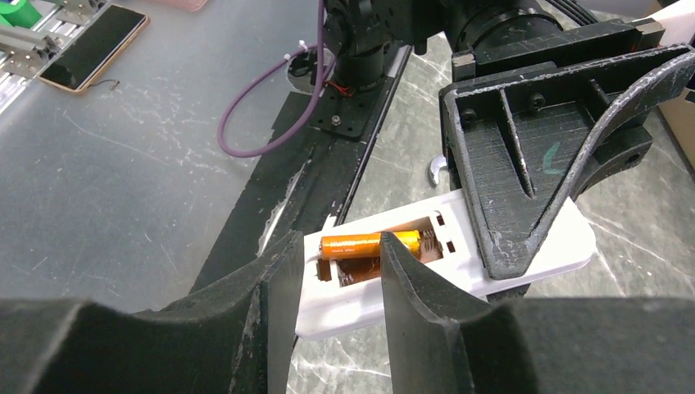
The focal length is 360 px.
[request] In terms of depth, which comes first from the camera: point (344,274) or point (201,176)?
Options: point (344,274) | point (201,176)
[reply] point (344,274)
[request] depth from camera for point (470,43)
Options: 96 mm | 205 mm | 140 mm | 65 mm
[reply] 205 mm
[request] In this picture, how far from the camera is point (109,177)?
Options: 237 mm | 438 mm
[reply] 438 mm
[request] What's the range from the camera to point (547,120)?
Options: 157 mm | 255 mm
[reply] 157 mm
